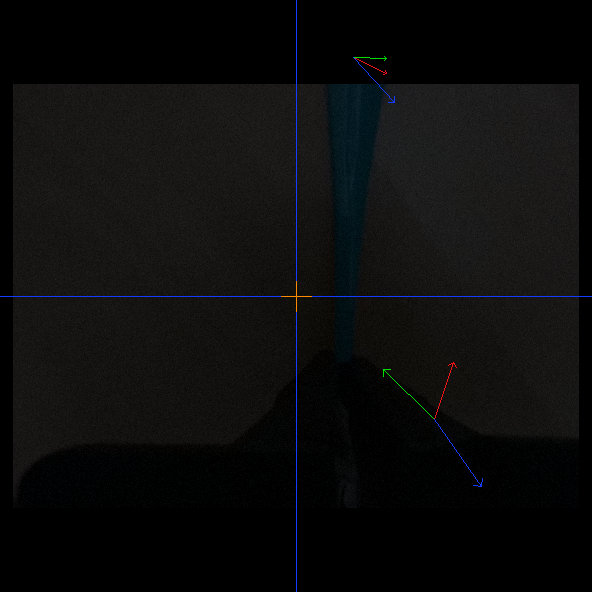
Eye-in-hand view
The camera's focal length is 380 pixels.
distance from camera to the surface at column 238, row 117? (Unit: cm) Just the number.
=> 10.0
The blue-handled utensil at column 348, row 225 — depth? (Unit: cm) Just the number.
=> 9.8
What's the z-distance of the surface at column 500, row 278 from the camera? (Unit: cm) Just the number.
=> 10.3
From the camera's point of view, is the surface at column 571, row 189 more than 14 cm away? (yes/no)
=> No
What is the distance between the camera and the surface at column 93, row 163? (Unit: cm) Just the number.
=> 10.4
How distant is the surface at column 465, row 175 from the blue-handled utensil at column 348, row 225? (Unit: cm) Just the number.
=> 3.4
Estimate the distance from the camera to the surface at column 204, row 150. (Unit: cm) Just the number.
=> 10.2
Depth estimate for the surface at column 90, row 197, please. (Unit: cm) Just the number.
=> 10.6
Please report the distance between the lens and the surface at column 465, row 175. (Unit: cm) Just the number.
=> 9.9
